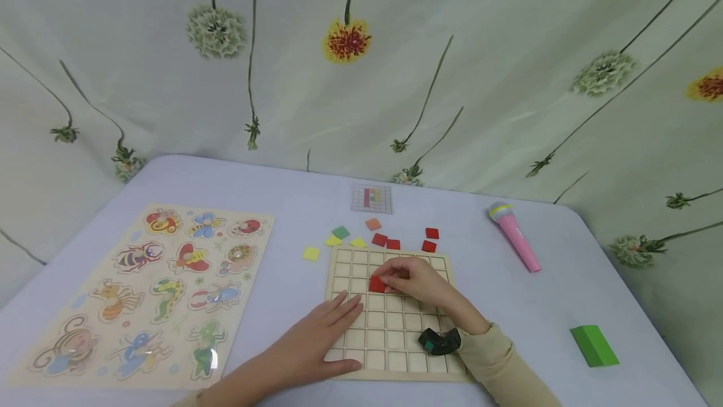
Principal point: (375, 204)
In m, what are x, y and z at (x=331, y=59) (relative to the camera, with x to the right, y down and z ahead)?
(-0.068, -0.248, 0.421)

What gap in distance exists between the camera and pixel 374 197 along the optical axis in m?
0.61

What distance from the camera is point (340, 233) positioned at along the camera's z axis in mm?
524

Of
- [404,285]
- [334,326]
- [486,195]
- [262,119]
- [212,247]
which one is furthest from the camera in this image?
[486,195]

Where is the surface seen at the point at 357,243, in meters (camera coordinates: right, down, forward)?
(-0.034, 0.083, 0.516)

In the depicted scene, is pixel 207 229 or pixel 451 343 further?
pixel 207 229

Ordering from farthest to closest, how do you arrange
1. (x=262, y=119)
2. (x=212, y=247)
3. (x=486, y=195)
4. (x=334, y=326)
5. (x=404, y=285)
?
(x=486, y=195) > (x=262, y=119) > (x=212, y=247) > (x=404, y=285) > (x=334, y=326)

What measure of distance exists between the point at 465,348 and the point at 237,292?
0.34 meters

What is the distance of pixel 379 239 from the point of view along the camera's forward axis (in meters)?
0.53

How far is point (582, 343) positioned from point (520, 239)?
21.0 cm

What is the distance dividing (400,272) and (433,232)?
0.14 m

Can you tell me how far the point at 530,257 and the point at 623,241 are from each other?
9.04 inches

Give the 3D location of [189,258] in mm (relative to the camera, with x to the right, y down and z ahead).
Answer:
(-298, 97, 436)

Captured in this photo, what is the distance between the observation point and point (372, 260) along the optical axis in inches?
19.46

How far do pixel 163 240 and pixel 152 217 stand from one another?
0.198ft

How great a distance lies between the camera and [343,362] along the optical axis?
13.97 inches

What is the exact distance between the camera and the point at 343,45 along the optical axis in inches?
15.82

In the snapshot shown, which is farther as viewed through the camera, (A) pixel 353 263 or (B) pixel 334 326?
(A) pixel 353 263

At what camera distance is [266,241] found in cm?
48.5

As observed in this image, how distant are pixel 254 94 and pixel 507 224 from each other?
1.916 ft

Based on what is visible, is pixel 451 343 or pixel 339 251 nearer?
pixel 451 343

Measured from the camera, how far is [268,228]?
1.650 feet

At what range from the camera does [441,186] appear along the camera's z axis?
2.178 feet
